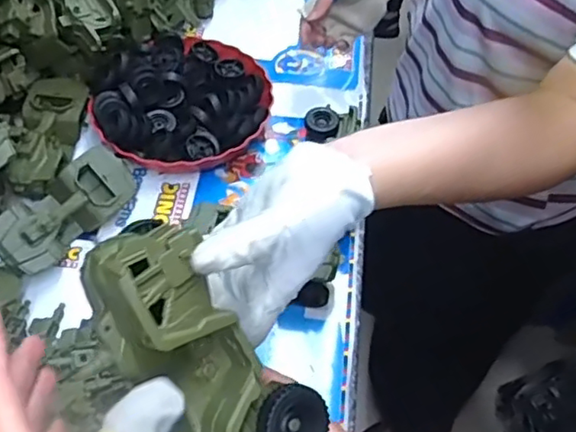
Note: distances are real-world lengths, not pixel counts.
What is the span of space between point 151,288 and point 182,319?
25 millimetres

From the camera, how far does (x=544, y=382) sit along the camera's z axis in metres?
1.257

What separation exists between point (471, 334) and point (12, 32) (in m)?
1.128

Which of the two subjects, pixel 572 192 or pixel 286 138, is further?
pixel 286 138

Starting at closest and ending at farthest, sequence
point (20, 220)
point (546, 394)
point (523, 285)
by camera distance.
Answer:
point (20, 220) → point (546, 394) → point (523, 285)

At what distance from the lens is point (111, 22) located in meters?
0.780

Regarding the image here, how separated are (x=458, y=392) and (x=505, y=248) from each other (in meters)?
0.338

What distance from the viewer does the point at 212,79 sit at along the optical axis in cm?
87.5

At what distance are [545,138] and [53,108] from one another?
610 millimetres

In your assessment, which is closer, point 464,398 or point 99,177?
point 99,177

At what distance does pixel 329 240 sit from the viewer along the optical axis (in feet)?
1.178

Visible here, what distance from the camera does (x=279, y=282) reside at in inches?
14.22

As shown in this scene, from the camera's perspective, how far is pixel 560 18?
1.672ft

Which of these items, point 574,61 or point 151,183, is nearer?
point 574,61

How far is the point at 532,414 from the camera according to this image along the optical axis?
3.995 feet

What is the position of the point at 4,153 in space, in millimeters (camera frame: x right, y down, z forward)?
(-316, -69, 671)

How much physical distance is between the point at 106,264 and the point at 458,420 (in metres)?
1.195

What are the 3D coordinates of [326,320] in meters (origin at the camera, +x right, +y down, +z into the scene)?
(0.043, 0.118, 0.689)

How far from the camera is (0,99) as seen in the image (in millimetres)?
745

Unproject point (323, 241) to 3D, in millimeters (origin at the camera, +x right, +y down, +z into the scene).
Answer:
(21, 15, 358)

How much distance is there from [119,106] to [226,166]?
159 mm

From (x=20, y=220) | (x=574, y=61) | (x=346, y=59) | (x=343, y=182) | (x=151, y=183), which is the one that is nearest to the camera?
(x=343, y=182)

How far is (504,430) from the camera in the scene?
129.7cm
